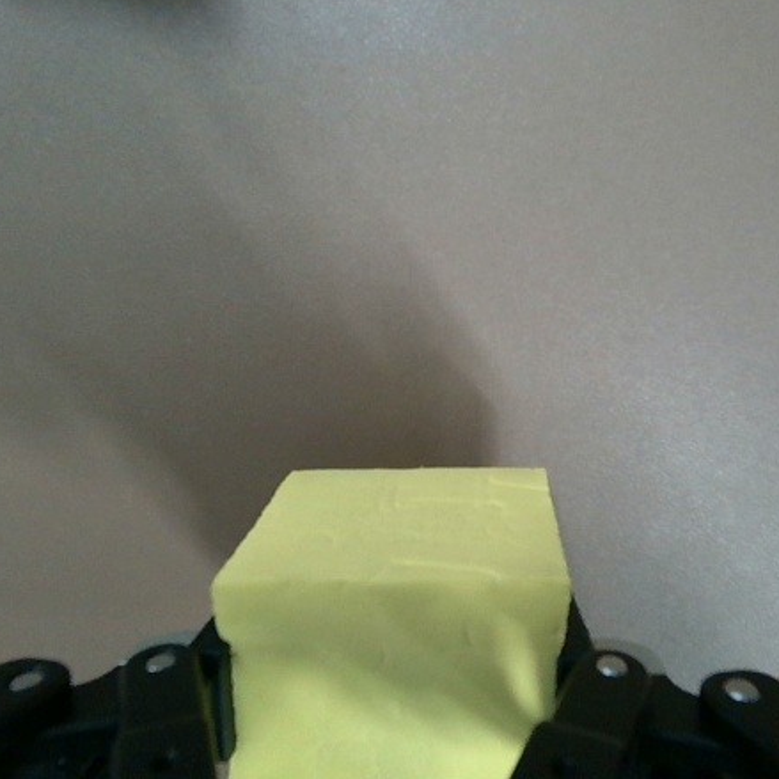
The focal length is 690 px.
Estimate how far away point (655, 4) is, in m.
0.177
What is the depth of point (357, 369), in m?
0.193
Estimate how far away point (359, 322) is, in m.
0.191
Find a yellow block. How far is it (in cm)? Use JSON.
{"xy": [393, 602], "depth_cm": 11.8}
